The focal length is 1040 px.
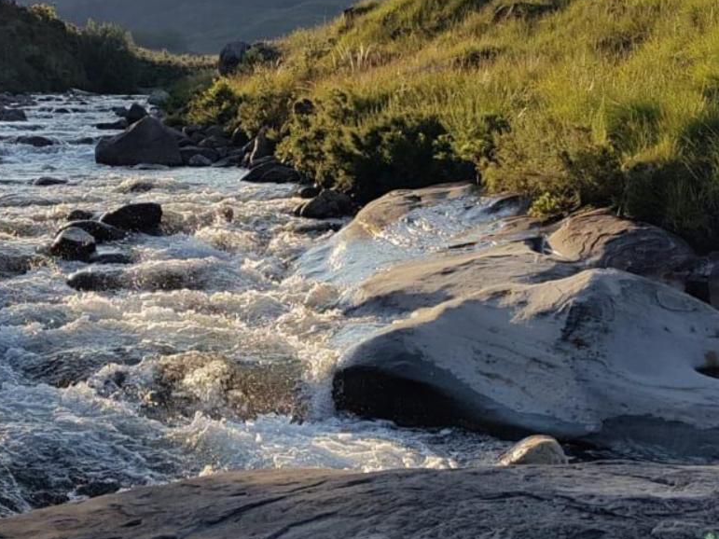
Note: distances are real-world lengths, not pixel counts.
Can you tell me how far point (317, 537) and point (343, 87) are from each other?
47.2 feet

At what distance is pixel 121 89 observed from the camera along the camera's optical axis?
45.9 m

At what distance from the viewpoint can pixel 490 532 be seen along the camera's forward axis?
10.7ft

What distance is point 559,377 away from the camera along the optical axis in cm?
661

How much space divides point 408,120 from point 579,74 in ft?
6.85

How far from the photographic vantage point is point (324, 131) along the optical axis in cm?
1474

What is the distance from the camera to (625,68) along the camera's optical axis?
39.5ft

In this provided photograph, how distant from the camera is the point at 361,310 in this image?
8.56 metres

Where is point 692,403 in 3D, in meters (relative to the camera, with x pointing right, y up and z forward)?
(1.93, -0.77, 6.47)

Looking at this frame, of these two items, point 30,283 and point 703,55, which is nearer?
point 30,283

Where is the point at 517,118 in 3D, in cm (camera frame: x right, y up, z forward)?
(170, 166, 1154)

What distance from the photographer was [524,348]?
22.3 feet

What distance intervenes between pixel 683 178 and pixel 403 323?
3140 millimetres

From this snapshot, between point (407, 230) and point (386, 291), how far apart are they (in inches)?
79.7

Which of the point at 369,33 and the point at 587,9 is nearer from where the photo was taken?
the point at 587,9

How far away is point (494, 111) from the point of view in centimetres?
1247

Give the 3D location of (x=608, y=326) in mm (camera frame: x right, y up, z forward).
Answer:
(1560, -352, 6883)

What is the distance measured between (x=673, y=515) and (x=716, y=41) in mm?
9171

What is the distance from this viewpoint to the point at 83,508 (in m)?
4.17

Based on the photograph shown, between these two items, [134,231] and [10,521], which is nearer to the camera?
[10,521]

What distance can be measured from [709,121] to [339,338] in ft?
13.4

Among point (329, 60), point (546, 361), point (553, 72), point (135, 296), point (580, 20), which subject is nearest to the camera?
point (546, 361)

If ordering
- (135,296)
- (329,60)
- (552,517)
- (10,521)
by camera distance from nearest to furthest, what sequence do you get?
1. (552,517)
2. (10,521)
3. (135,296)
4. (329,60)
